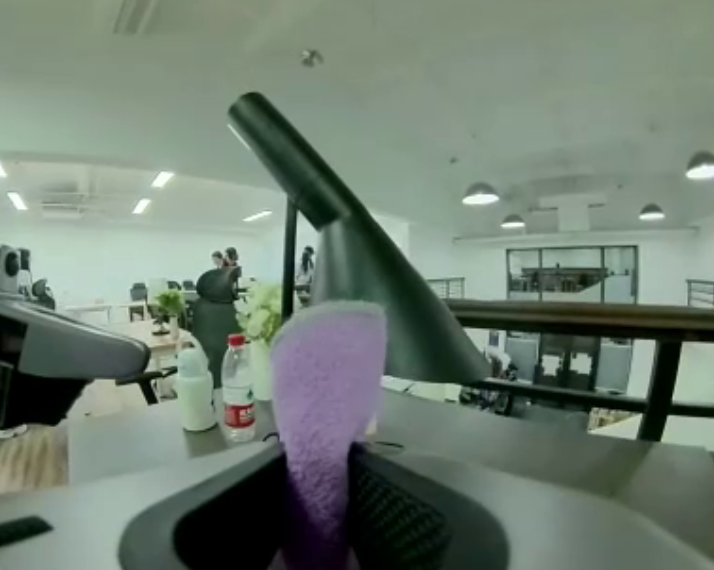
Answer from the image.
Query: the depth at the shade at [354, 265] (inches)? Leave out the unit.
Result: 7.8
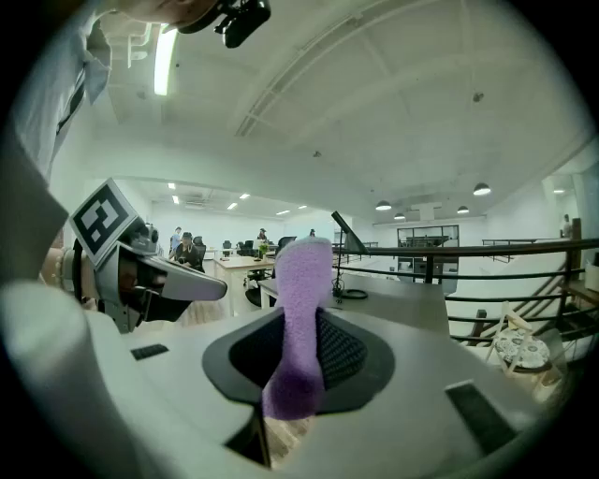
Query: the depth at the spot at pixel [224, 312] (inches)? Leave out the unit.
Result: 72.3
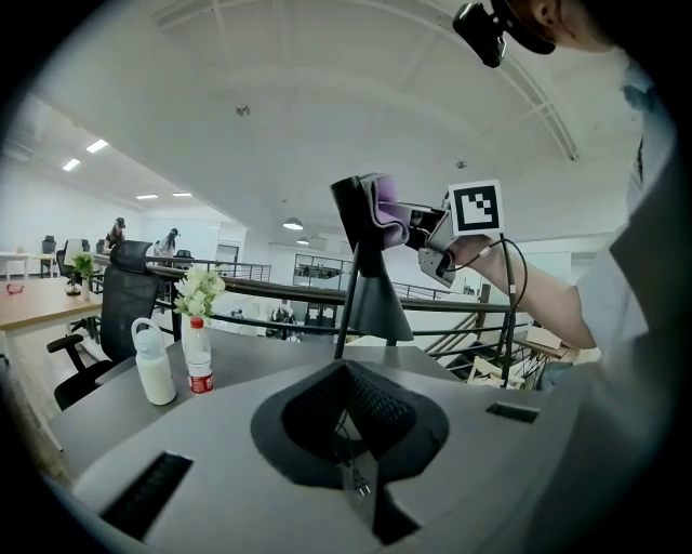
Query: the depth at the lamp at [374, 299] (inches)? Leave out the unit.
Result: 9.7
